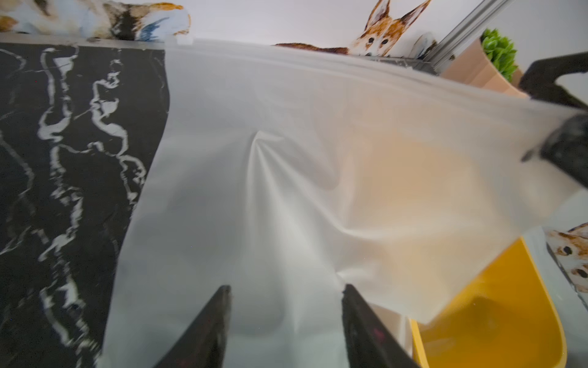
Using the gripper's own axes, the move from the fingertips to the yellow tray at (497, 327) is 28.8 cm right, 20.9 cm down and 10.2 cm forward.
